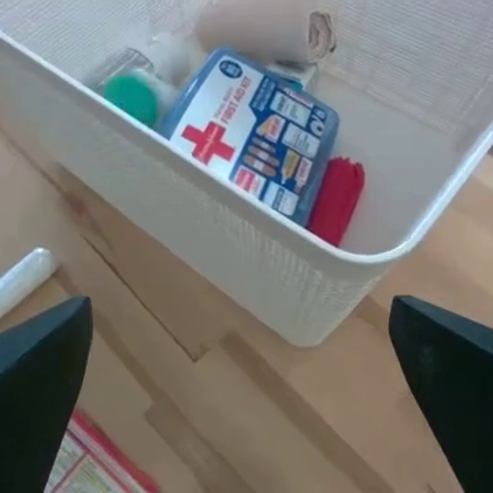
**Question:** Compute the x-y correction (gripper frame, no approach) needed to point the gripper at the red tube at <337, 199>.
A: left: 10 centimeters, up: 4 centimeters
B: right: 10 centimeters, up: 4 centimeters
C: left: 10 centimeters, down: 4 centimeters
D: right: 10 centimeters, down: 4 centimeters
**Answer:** D

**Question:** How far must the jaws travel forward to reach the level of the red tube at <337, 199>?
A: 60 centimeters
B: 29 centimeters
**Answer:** B

